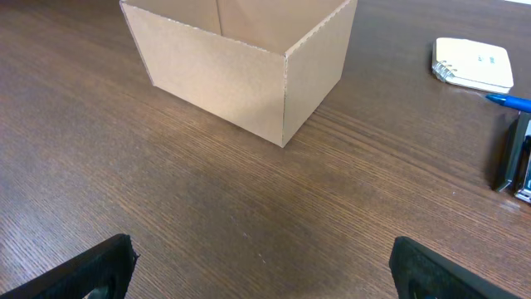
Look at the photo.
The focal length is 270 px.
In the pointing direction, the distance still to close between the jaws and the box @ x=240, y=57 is 152 millimetres.
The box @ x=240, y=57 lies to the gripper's left.
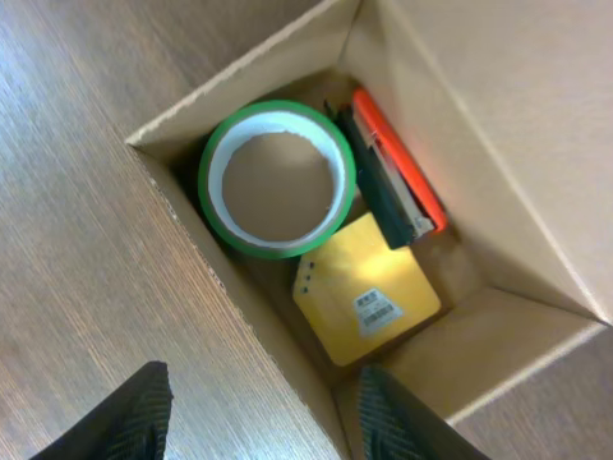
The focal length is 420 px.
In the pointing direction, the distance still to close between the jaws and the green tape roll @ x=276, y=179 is 203 millimetres.
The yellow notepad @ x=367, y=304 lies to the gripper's right.
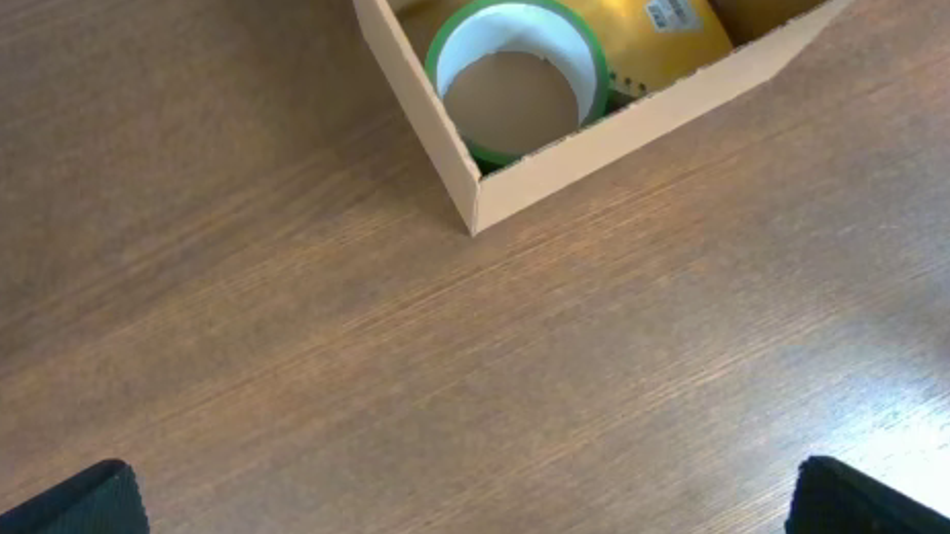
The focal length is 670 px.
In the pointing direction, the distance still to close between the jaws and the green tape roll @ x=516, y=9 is 285 millimetres.
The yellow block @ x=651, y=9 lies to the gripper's right.
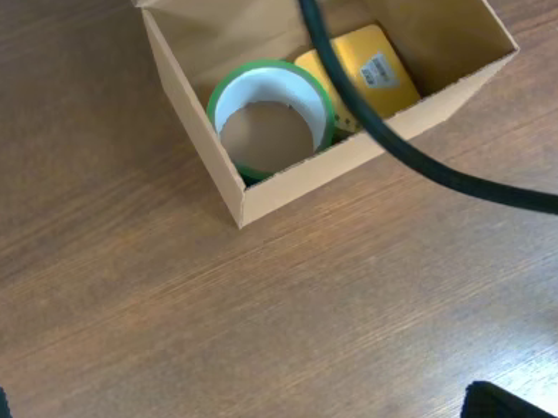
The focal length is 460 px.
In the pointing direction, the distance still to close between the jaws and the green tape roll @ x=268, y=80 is 295 millimetres.
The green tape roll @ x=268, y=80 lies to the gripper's right.
